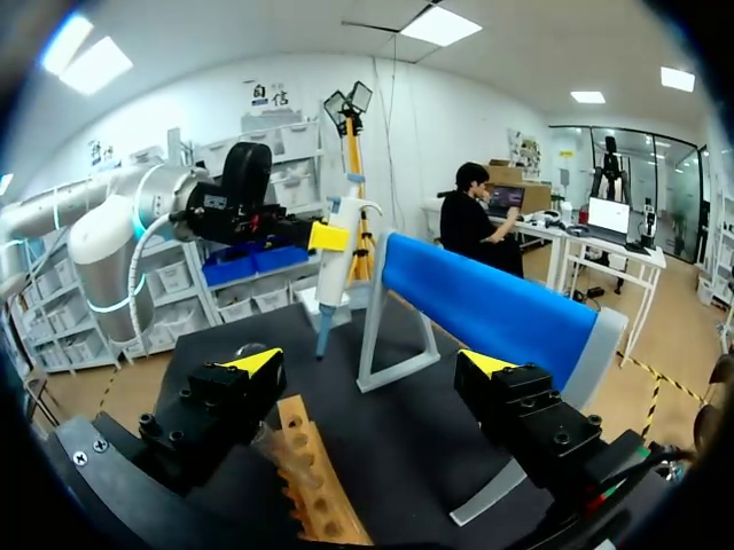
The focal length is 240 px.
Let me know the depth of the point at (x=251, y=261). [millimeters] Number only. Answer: 1637
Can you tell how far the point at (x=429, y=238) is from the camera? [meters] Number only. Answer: 2.862
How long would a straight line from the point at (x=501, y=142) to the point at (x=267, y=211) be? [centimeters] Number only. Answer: 415.0
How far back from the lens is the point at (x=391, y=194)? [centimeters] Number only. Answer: 257.9
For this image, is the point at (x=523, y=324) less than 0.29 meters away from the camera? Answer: yes
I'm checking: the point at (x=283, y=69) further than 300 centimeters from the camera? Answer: no
